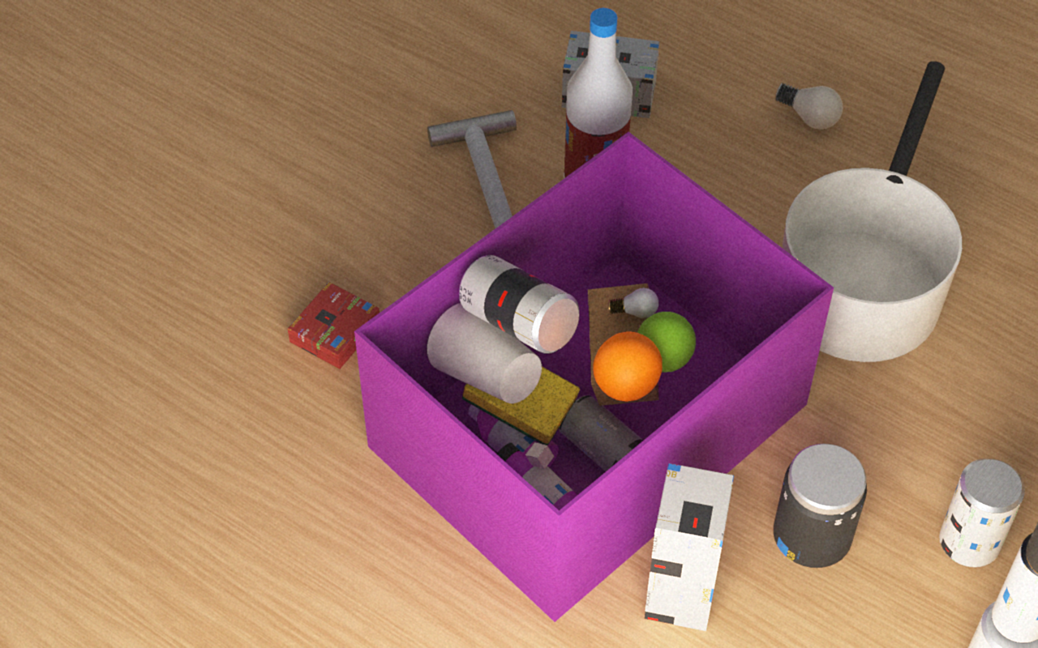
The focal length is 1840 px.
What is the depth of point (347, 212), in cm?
225.7
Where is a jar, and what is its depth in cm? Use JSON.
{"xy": [820, 505], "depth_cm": 186.8}
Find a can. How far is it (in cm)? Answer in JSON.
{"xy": [519, 304], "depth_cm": 187.9}
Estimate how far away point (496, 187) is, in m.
2.249
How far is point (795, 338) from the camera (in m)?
1.925
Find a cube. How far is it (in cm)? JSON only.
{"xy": [539, 455], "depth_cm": 193.1}
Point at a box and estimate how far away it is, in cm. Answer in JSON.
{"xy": [688, 546], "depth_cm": 179.0}
